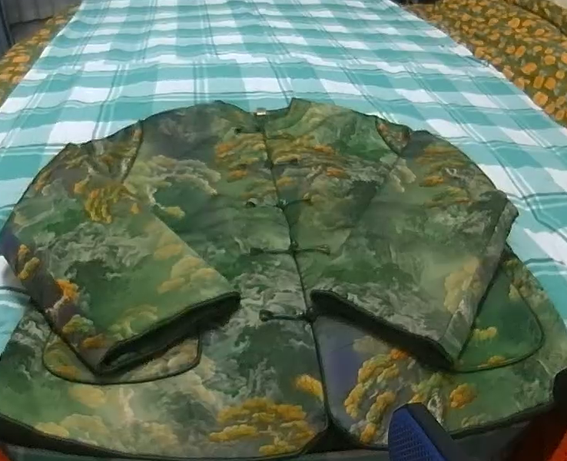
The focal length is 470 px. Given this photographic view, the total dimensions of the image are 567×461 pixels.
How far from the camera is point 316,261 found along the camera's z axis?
1.606 ft

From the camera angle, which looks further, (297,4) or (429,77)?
(297,4)

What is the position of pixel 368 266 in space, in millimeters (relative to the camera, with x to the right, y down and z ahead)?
(84, 34, 462)

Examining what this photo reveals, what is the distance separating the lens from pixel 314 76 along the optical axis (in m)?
1.03

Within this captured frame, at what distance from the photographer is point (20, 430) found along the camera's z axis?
29.9 cm

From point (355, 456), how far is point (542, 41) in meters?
1.36

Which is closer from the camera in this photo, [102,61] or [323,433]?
[323,433]

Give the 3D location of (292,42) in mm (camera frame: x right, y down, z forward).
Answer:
(41, -513, 1236)

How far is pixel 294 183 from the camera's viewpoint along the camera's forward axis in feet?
2.06

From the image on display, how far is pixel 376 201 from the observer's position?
0.56 m

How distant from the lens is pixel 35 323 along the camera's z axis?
401 mm

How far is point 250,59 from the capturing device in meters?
1.09

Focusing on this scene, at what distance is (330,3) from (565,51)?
2.958 feet

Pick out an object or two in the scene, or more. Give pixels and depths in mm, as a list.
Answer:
- teal checked bed sheet (269,47): 1178 mm

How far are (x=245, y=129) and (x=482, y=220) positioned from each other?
38.5 centimetres

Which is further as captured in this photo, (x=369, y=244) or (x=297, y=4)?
(x=297, y=4)

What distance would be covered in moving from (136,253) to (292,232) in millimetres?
179

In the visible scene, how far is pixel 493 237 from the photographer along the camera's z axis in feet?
1.63
